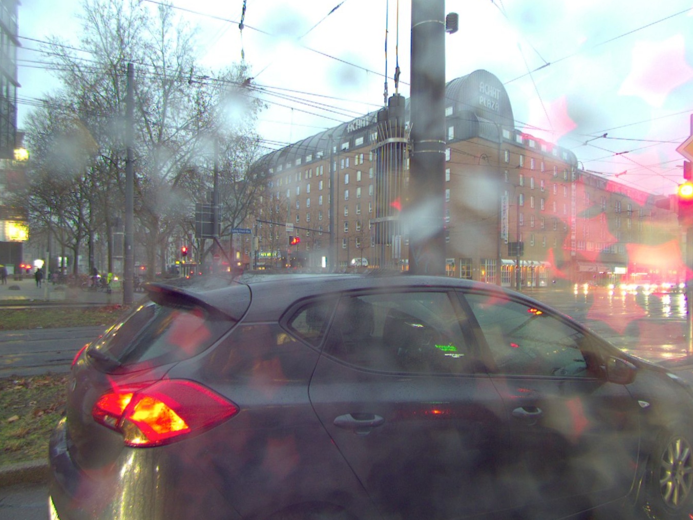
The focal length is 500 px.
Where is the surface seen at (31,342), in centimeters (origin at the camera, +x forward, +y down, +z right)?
(988, 164, -652)

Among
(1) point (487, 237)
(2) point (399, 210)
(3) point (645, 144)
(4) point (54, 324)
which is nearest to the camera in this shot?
(2) point (399, 210)

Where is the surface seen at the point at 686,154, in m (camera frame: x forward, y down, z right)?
(10.76, -2.02, 6.75)

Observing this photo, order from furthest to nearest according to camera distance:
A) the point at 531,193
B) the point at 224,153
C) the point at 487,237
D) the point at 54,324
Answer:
the point at 531,193 → the point at 487,237 → the point at 224,153 → the point at 54,324

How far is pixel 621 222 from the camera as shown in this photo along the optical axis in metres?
11.4

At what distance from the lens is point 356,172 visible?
6.29 metres

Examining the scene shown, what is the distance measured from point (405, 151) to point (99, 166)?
33907mm

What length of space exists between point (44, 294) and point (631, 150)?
26189 millimetres

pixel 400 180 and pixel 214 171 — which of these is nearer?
pixel 400 180

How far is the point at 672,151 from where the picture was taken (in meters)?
10.9

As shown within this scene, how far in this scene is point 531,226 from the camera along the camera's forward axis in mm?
79679

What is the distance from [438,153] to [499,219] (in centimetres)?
6877

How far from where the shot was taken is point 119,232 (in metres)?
19.5

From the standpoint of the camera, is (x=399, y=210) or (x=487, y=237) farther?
(x=487, y=237)

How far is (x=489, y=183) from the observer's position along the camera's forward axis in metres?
71.1

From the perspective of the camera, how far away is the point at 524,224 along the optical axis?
78.0m

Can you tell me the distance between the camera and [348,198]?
20.9 feet

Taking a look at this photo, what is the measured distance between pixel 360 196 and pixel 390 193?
1.31ft

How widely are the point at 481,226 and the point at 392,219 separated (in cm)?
6568

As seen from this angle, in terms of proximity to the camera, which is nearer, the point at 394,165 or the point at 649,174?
the point at 394,165

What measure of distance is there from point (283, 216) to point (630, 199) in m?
13.1

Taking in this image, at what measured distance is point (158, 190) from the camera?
3684 centimetres

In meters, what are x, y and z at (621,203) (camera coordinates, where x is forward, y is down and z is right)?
(11.36, -1.15, 5.83)
